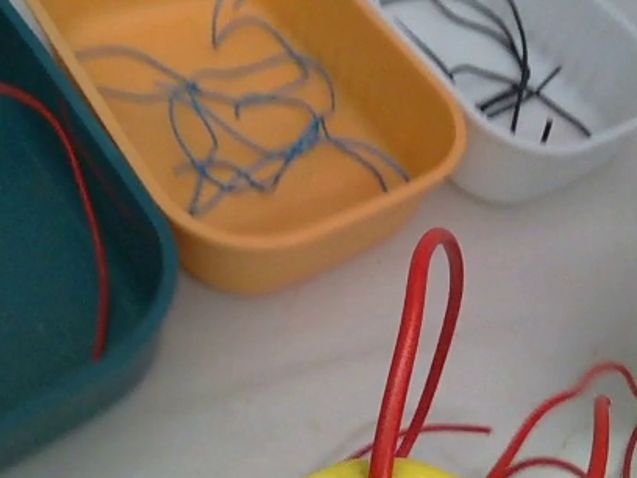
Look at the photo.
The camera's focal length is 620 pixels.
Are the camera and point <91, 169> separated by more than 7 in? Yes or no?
yes
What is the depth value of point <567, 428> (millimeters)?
294 mm
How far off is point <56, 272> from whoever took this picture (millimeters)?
300 mm
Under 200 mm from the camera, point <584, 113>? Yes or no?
no
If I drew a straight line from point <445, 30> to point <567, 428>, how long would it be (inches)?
11.8 in
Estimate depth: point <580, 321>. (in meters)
0.331 m
